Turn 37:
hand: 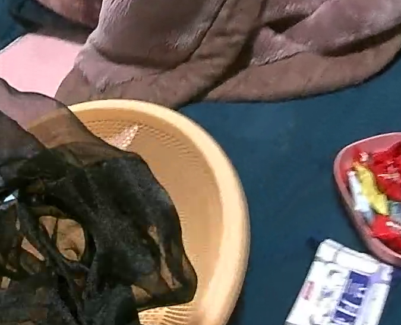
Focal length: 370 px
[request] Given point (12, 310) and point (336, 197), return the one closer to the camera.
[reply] Point (12, 310).
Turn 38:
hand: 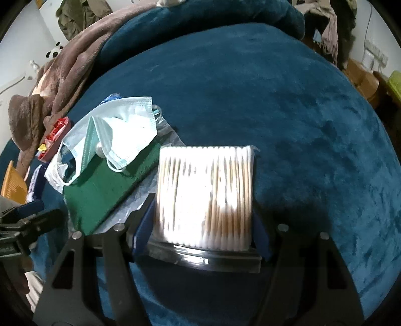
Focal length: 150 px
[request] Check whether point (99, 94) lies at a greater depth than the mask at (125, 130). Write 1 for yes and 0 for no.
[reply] 1
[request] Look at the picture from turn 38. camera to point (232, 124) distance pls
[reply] 15.3 centimeters.
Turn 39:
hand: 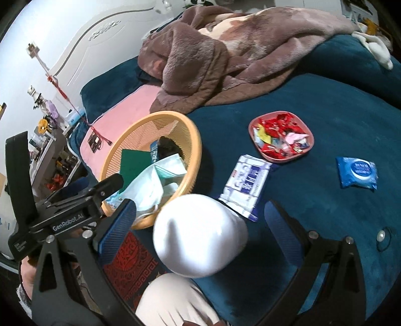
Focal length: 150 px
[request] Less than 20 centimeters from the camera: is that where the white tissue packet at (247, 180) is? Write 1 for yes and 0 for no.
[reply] 0
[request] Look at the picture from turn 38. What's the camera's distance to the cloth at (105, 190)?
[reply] 15.1 centimeters.
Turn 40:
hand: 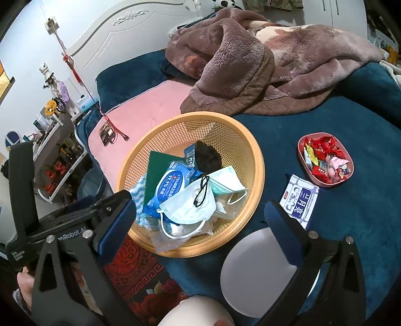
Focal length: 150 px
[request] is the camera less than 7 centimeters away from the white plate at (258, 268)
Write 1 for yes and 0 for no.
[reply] 0
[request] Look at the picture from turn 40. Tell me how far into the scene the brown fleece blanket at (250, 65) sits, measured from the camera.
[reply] 33.8 centimeters.
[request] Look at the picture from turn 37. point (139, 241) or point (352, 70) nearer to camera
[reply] Point (139, 241).
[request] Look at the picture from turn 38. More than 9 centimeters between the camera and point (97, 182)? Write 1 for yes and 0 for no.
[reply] 1
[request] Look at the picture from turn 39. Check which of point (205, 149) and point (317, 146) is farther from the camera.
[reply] Point (205, 149).
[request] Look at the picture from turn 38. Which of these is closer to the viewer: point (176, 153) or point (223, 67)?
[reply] Point (176, 153).
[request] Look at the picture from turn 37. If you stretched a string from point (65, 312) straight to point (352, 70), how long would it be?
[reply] 47.0 centimeters.
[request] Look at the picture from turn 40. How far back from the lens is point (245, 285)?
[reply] 9.6 centimeters.
